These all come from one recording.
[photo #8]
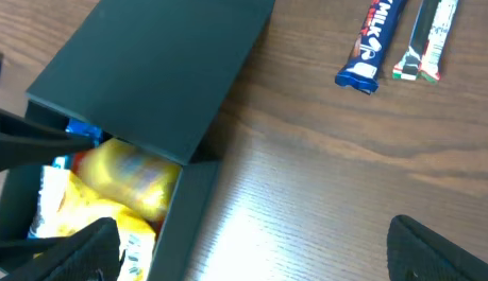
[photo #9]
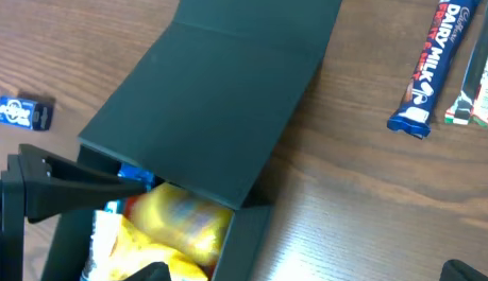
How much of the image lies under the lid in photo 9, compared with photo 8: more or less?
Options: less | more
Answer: less
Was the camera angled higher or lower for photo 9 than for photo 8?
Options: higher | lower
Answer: higher
